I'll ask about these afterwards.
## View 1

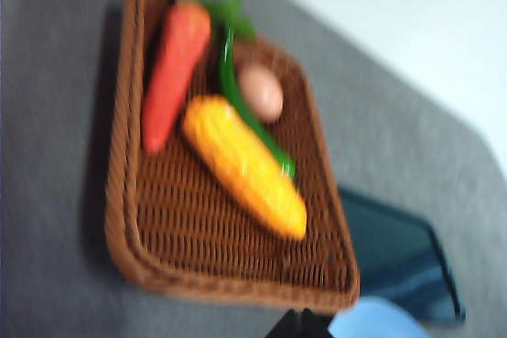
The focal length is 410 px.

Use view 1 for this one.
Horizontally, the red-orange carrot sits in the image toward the left.
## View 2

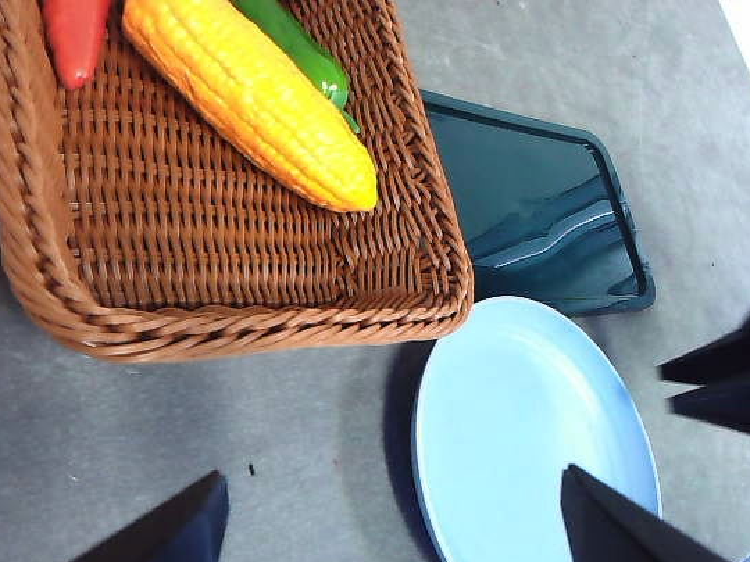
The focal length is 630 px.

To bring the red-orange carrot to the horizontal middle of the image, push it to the right.
